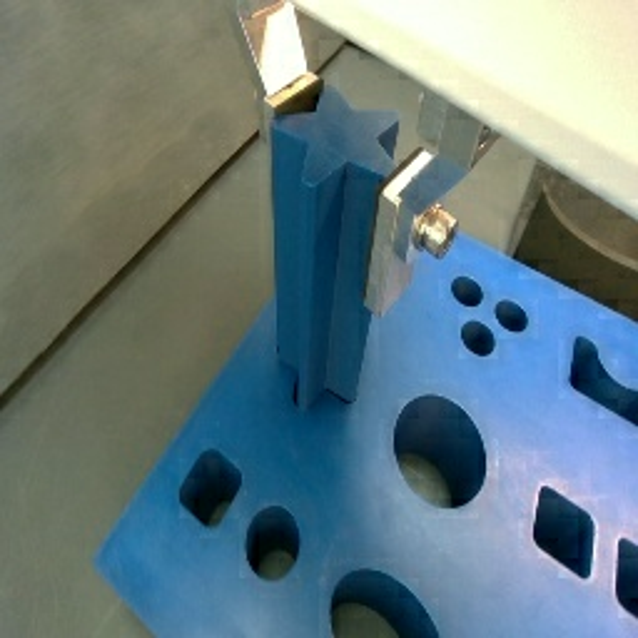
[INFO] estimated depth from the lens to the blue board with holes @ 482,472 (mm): 182
